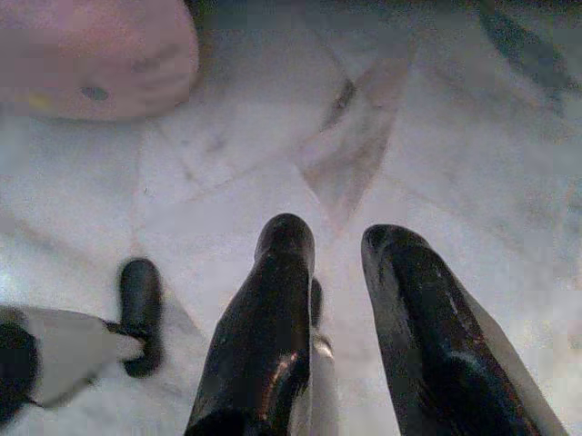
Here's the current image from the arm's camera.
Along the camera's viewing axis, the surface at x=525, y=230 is 61.4 cm out.
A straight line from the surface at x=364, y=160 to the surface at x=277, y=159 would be 14.7 cm long.
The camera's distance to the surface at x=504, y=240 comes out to 61.3 cm.
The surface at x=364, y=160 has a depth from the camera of 62.9 cm.
